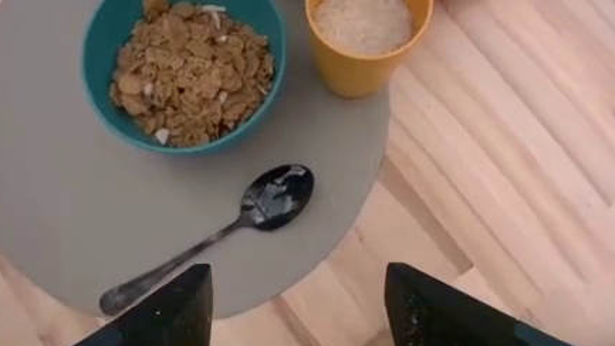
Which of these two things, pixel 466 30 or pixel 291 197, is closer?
pixel 291 197

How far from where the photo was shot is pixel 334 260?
1.224 feet

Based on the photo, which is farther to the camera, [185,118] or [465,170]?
[465,170]

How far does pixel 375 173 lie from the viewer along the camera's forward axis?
38.7 centimetres

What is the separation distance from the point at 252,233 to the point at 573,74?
297 mm

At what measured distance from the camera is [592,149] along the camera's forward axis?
0.396 meters

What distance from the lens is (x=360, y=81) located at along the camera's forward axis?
34.8 cm

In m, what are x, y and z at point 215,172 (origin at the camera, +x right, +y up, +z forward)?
(-0.078, 0.000, 0.383)

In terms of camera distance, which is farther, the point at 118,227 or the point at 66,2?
the point at 66,2

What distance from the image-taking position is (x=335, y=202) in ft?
1.250

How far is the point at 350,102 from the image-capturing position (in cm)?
39.8

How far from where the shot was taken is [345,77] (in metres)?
0.343

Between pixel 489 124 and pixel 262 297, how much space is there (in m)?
0.235

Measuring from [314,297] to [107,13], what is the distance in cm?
27.2

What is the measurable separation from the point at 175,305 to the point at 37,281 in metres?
0.358

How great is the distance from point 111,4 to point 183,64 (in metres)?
0.072

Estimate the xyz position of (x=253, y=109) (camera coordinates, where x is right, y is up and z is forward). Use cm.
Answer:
(-4.2, 4.8, 35.2)

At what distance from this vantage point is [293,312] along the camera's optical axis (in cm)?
36.4

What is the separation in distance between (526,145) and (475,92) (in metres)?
0.059

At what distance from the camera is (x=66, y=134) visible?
1.271 feet

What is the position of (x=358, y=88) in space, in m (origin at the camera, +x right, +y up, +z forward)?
(0.038, 0.064, 0.365)
